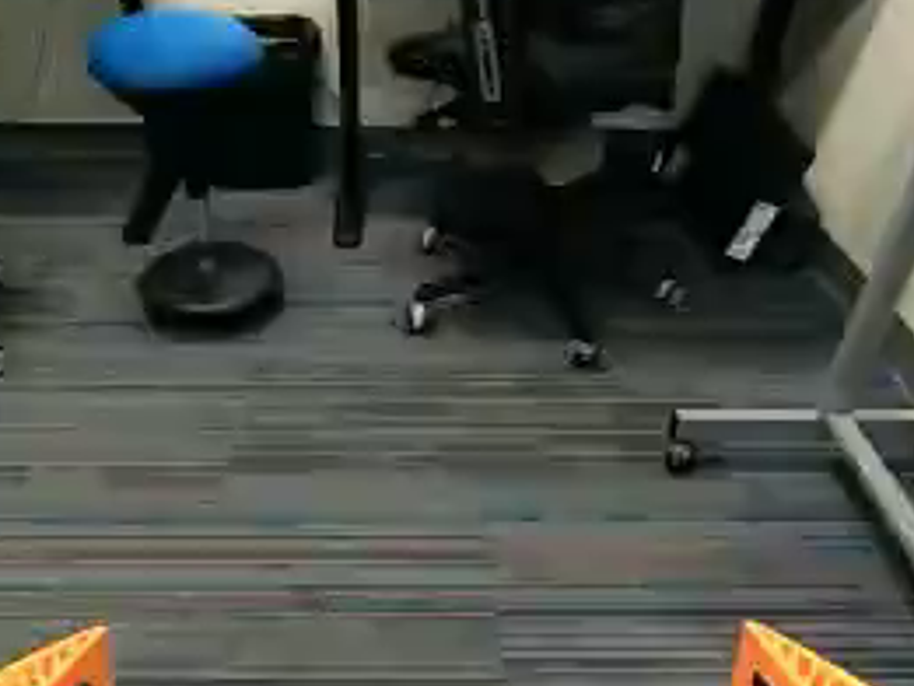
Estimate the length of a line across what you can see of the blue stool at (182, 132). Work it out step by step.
Physical size ≈ 59.4 cm
Edges: (175, 13), (195, 328)
Size in pixels = √((195 - 175)² + (328 - 13)²) = 316 px
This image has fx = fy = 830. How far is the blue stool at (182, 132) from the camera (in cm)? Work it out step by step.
Distance from the camera = focal length · physical size / size in pixels = 830 · 59.4 / 316 = 156.0 cm
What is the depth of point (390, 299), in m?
1.957
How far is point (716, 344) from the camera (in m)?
1.822
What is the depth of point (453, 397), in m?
1.666
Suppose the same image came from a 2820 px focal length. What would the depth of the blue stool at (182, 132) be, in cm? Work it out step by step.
Distance from the camera = focal length · physical size / size in pixels = 2820 · 59.4 / 316 = 530.1 cm
